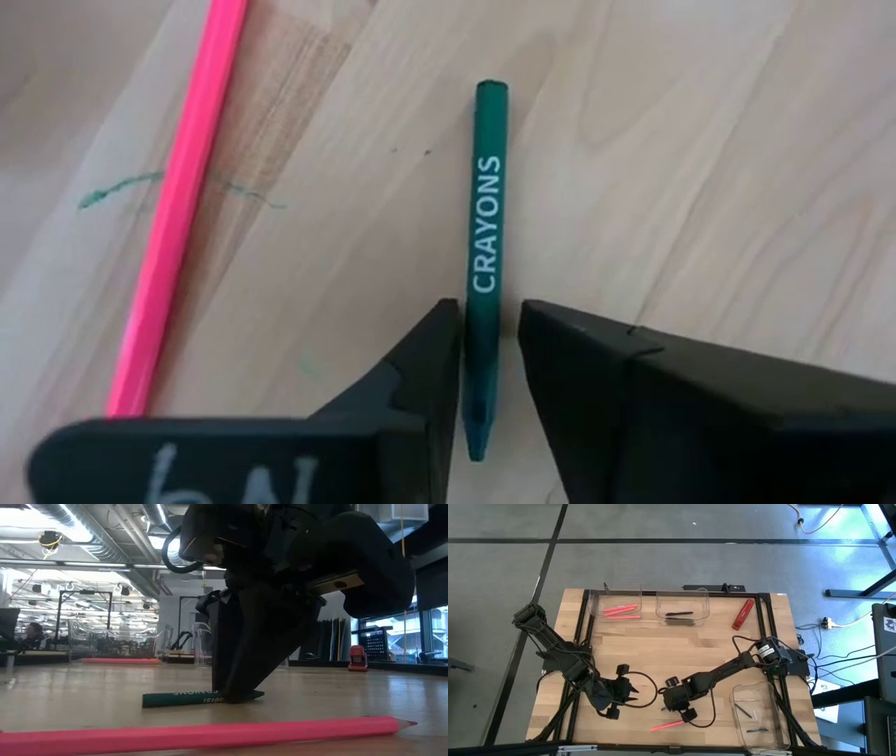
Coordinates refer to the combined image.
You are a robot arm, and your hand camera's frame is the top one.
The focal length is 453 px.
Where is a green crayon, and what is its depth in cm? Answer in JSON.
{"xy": [485, 259], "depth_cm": 9.7}
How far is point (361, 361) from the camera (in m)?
0.103
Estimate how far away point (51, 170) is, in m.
0.106
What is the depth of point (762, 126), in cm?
10.4
